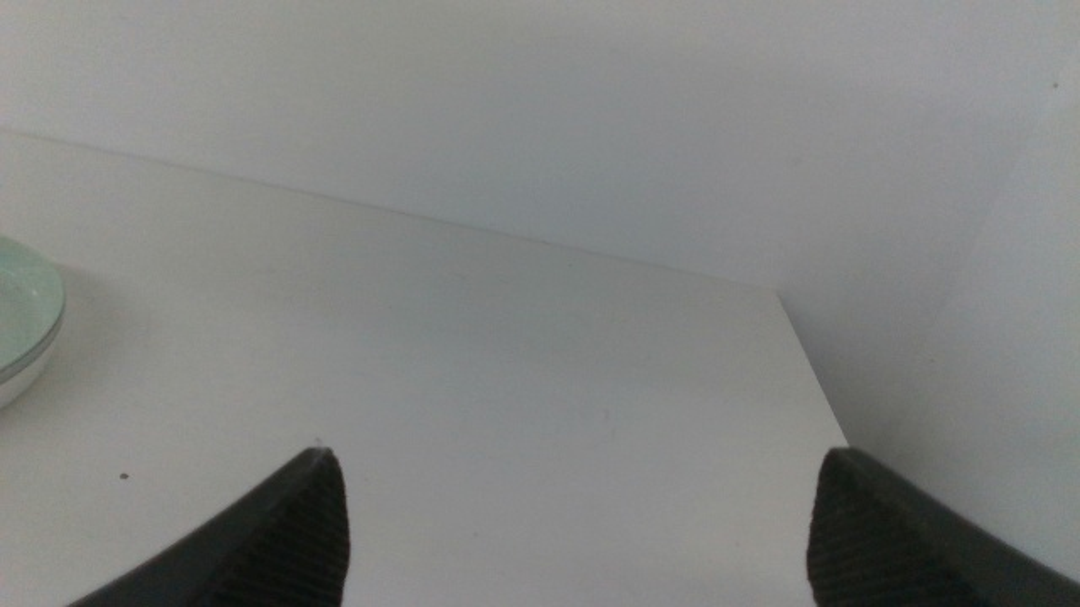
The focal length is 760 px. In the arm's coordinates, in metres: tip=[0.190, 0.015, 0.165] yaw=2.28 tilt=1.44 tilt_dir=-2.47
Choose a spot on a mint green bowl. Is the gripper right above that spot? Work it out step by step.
Mint green bowl: at (31, 285)
Spot straight below the gripper: below the image
Error right in the image ~ -0.246 m
Error up in the image ~ 0.272 m
Image right, in the arm's axes = (cos(yaw), sin(yaw)) = (cos(2.28), sin(2.28)) = (-0.651, 0.759)
Image up, in the arm's axes = (-sin(yaw), cos(yaw)) = (-0.759, -0.651)
Move = error right * image right + error up * image up = -0.246 * (-0.651, 0.759) + 0.272 * (-0.759, -0.651) = (-0.046, -0.364) m
New position = tip + move = (0.190, 0.015) + (-0.046, -0.364) = (0.144, -0.349) m
Length of the move = sqrt((-0.046)**2 + (-0.364)**2) = 0.367 m
Lined up (within 0.02 m)? 0.367 >= 0.02, so no
